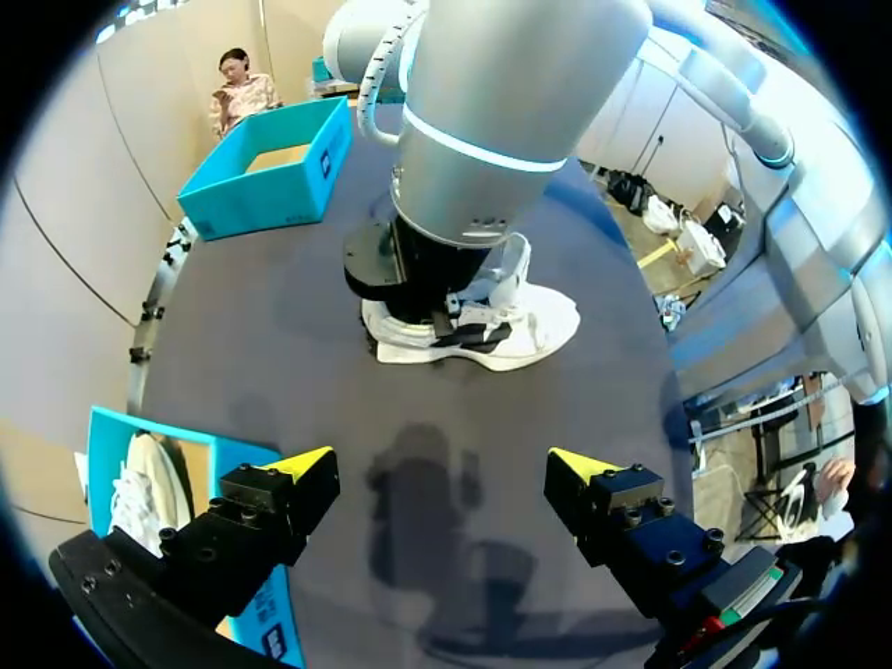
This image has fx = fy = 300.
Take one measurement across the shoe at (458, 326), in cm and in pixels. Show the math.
Actual size ~ 24.1 cm
Edges: (380, 362), (546, 288)
Size in pixels = sqrt((546 - 380)**2 + (362 - 288)**2) = 182 px
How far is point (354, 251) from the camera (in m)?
0.232
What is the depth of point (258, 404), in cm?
34.5
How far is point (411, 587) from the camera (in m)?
0.265
